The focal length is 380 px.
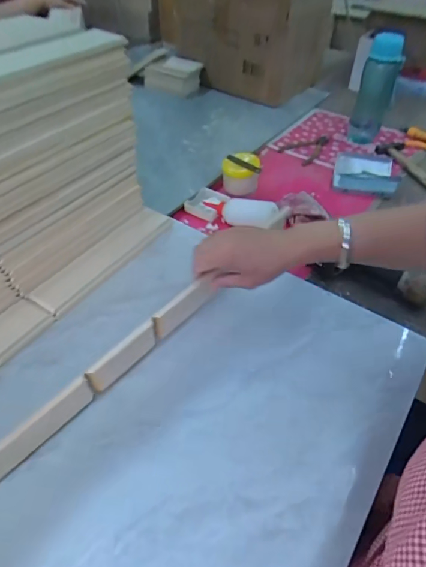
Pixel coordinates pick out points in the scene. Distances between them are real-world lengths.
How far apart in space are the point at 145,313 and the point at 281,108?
0.78 m

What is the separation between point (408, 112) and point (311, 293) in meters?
0.96

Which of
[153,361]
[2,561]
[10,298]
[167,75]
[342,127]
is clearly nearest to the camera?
[2,561]

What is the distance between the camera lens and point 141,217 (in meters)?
0.70

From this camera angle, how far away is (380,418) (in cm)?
47.6

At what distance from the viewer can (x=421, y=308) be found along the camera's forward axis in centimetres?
60.9

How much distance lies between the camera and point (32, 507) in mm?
397

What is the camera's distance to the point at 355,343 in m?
0.55

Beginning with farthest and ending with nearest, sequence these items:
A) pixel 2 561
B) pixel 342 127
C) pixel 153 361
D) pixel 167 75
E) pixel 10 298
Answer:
pixel 167 75 > pixel 342 127 > pixel 10 298 > pixel 153 361 > pixel 2 561

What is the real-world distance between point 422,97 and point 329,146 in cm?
48.2

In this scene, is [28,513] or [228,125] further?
[228,125]

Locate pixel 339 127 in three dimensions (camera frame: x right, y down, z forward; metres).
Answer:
(0.340, -0.419, 1.031)

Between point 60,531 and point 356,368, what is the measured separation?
1.303 feet

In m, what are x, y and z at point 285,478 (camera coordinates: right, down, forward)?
(0.081, 0.217, 0.425)

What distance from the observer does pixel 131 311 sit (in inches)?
23.19

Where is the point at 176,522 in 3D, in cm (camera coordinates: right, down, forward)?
(-3.7, 24.6, 39.5)

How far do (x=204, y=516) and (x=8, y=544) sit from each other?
0.19 metres

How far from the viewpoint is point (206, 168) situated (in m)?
0.95

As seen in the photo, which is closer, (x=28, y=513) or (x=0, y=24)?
(x=28, y=513)

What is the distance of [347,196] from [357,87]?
0.58 meters

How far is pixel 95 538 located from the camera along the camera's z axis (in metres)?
0.38

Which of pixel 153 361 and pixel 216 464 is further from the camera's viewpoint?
pixel 153 361

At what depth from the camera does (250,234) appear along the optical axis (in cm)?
46.9
